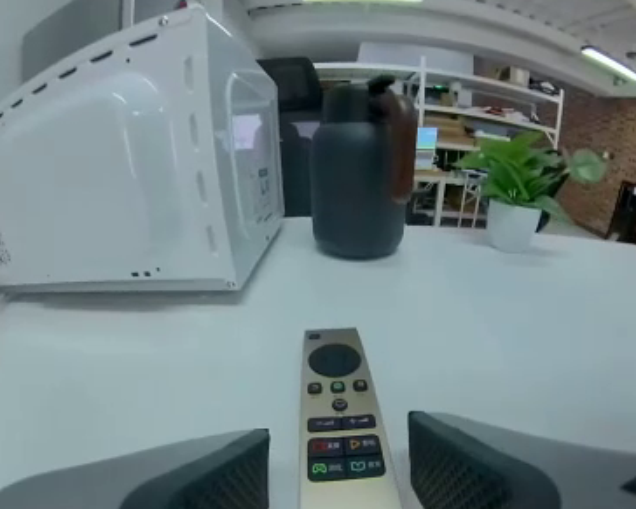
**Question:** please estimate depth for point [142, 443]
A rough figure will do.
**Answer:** I'd estimate 0.12 metres.

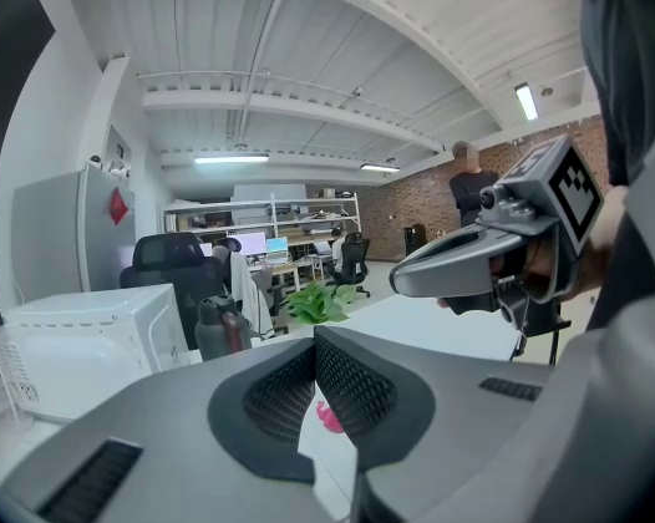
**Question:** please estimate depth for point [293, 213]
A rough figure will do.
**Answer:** I'd estimate 3.64 metres.

